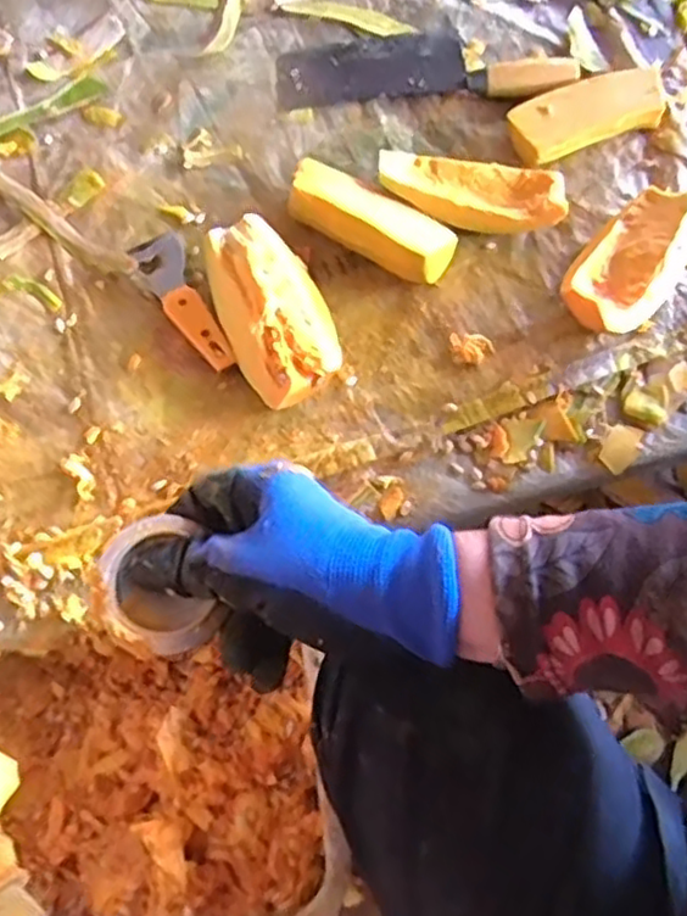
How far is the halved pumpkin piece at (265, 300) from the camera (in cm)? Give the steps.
Endpoints: (233, 224), (309, 396)
Actual size ≈ 14.2 cm
Size in the image = √((309 − 233)² + (396 − 224)²) = 188 px
Focal length ≈ 790 px
Distance = focal length × actual size ÷ size in the image = 790 × 14.2 ÷ 188 = 59.7 cm
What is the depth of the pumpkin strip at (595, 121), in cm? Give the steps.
Endpoints: (511, 139), (663, 87)
Actual size ≈ 14.2 cm
Size in the image = √((663 − 511)² + (139 − 87)²) = 161 px
Distance = focal length × actual size ÷ size in the image = 790 × 14.2 ÷ 161 = 69.7 cm
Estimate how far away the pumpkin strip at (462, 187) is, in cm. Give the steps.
Endpoints: (379, 183), (569, 207)
Actual size ≈ 16.0 cm
Size in the image = √((569 − 379)² + (207 − 183)²) = 192 px
Distance = focal length × actual size ÷ size in the image = 790 × 16.0 ÷ 192 = 65.8 cm
